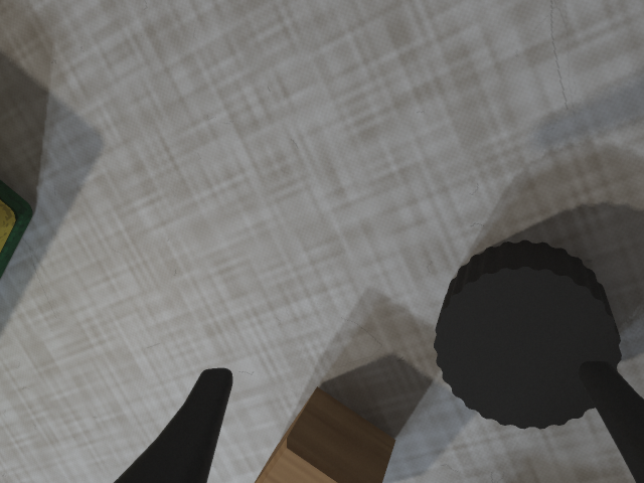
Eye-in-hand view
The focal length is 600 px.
Operator: Which is nearest the camera out of the cap located at (524, 334) and the spot at (45, 478)?
Robot: the cap located at (524, 334)
Operator: So is the spot at (41, 441) further from the camera than 400 mm, would you say? Answer yes or no.
Robot: no
Operator: What's the distance from my viewpoint to the cube located at (329, 447)?
Robot: ~162 mm
Operator: The spot at (474, 204) further away than the spot at (272, 304)? Answer yes or no.
Robot: no
Operator: Determine whether the spot at (273, 397) is located at a distance greater than 100 mm from the camera. Answer yes or no.
Robot: yes
